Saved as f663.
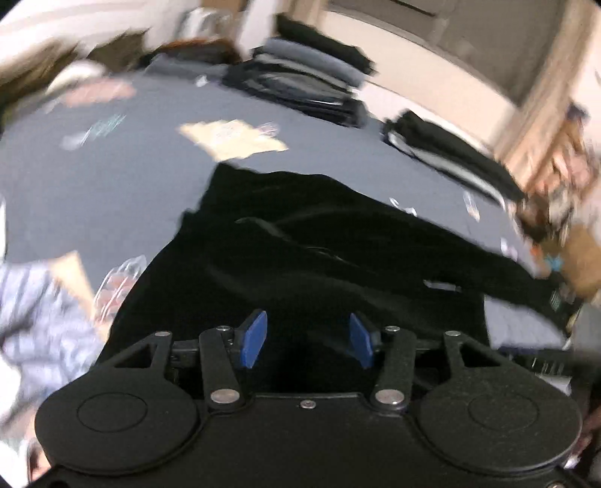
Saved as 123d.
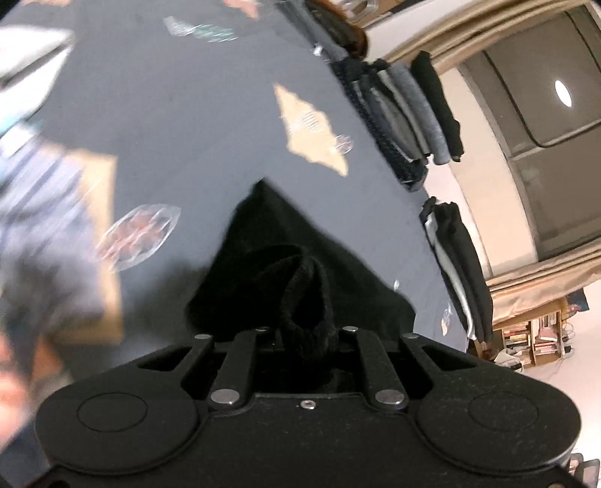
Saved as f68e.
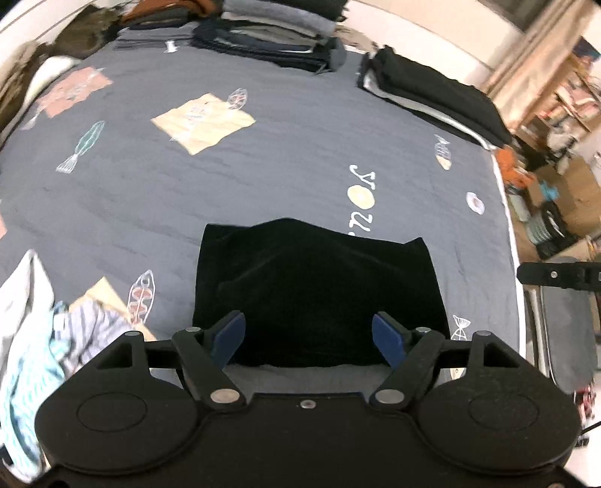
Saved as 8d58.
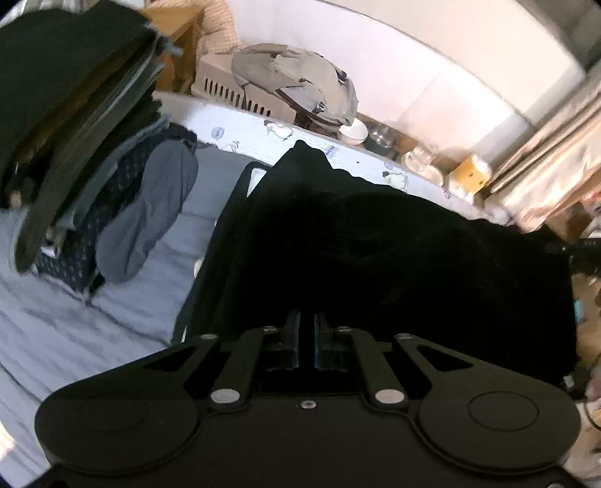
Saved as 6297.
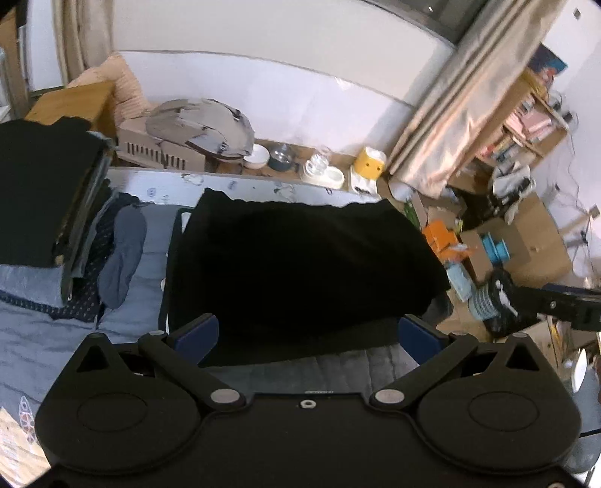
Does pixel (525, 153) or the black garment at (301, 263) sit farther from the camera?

pixel (525, 153)

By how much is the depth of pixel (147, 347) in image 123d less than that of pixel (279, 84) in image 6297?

88.0 cm

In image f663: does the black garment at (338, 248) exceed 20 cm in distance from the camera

yes

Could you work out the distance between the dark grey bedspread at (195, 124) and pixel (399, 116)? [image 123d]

about 68.9 cm

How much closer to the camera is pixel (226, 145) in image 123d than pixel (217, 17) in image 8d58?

32.4 cm

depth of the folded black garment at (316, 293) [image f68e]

about 41.5 cm

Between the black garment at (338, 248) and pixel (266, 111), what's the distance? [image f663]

about 58.9 cm

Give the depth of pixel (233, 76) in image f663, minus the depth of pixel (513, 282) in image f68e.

18.7 cm

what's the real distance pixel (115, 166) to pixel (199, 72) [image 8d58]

about 77.0 cm

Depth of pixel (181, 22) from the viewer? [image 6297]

about 73.6 cm

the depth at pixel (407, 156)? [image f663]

about 81.3 cm

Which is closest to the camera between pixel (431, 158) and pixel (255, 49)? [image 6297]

pixel (255, 49)

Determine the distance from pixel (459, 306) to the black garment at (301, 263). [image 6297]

about 115.6 cm

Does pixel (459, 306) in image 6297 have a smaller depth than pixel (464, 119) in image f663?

yes

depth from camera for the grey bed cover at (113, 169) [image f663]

about 37.8 cm

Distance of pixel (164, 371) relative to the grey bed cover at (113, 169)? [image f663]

about 45.4 cm

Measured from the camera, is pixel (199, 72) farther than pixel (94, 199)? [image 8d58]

yes

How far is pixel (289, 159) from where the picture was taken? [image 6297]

about 135.3 cm

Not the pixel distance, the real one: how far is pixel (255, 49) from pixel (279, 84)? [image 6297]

about 20.1 cm

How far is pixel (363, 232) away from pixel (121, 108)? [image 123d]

about 48.2 cm

